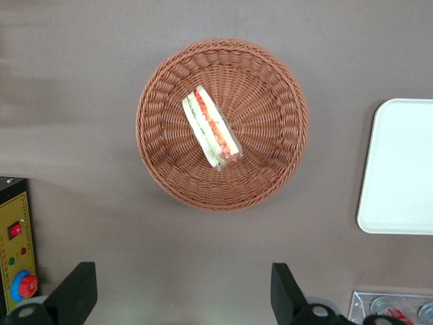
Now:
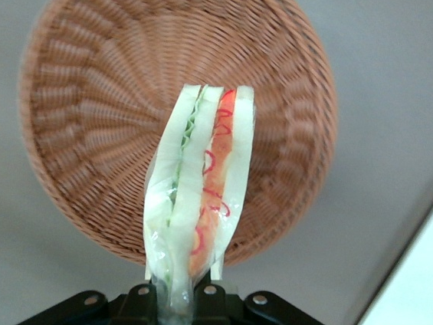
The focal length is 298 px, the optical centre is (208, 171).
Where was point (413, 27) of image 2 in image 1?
[326, 39]
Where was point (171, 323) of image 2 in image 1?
moved
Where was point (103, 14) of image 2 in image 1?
[169, 82]
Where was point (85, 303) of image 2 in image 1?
on the gripper
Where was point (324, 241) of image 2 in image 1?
[322, 167]
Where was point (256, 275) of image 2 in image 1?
[290, 201]
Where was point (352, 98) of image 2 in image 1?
[309, 83]
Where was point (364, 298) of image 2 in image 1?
[356, 193]
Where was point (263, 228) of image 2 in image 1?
[286, 166]
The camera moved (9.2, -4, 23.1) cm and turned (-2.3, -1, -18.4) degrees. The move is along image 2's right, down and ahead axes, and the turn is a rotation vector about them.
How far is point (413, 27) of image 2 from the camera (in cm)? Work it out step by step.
In image 1: (326, 39)
Lens distortion: small
Corrected for the turn = (326, 39) rotated by (2.3, 1, 18.4) degrees = (373, 70)
Disparity in y = 70 - 27 = 43 px
Pixels from centre = 70 - 171 = -101 px
Depth = (focal length * move down - pixels from centre * move ahead) / disparity = (298 * (-4) - (-101) * 23.1) / 43 = (-1192 - (-2333.1)) / 43 = 1141.1 / 43 = 26.5 cm
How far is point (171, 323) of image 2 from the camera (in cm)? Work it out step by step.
In image 1: it moved, so can't triangulate
Estimated depth ≈ 11.9 cm
